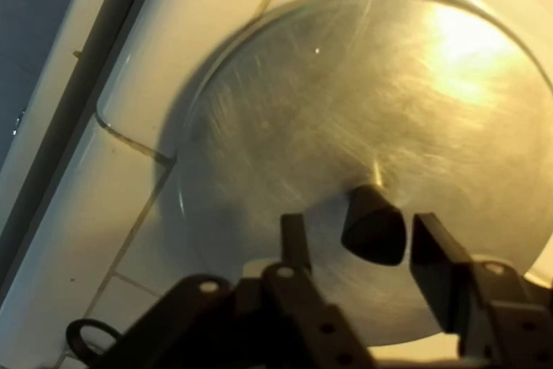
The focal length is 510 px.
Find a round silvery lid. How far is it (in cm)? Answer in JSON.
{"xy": [375, 88], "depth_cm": 18.9}
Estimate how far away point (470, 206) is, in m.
0.21
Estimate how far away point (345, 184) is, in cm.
20.4
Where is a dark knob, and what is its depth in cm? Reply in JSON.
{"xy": [372, 238], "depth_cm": 18.2}
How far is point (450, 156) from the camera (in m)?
0.20
